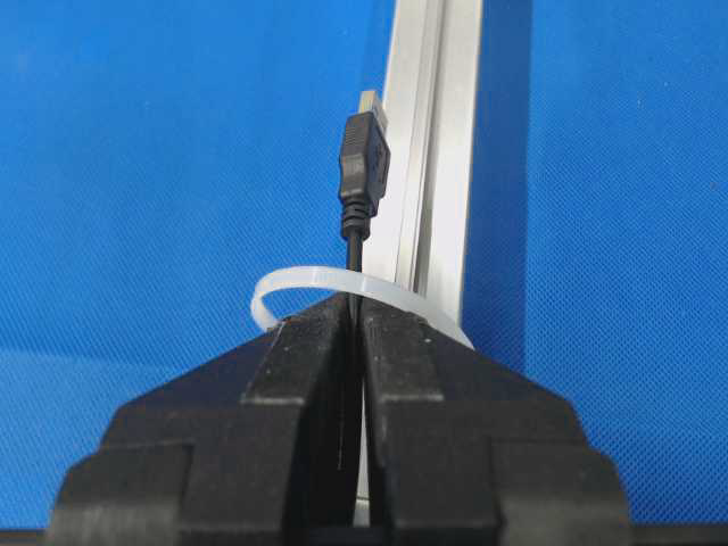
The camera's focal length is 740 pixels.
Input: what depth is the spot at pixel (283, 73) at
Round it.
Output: 0.27 metres.
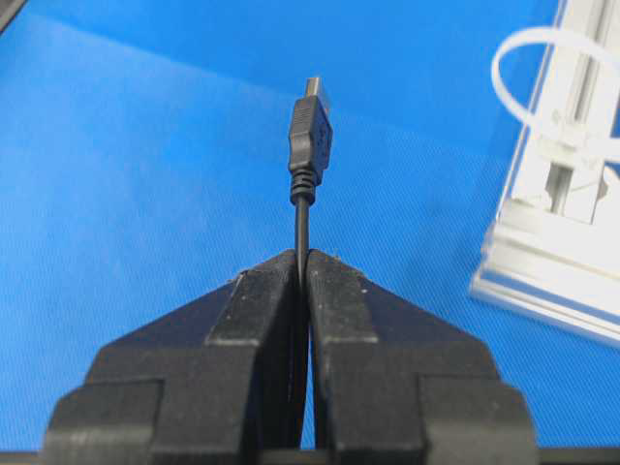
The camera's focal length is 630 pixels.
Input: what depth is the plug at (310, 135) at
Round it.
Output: 0.17 metres.
